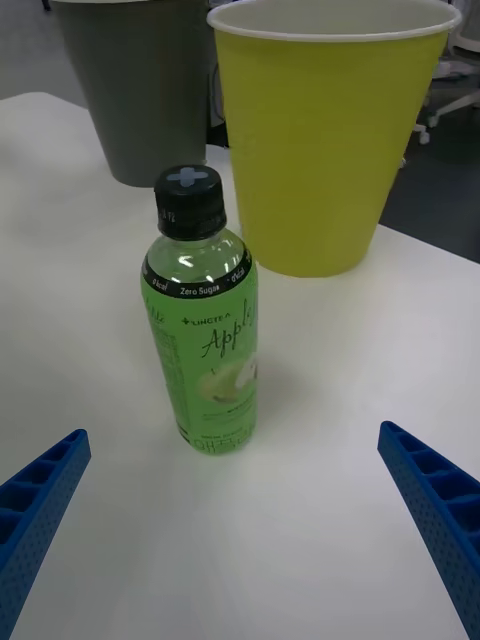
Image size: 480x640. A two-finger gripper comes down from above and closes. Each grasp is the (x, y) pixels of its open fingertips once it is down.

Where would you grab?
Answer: [[141, 223], [259, 239]]

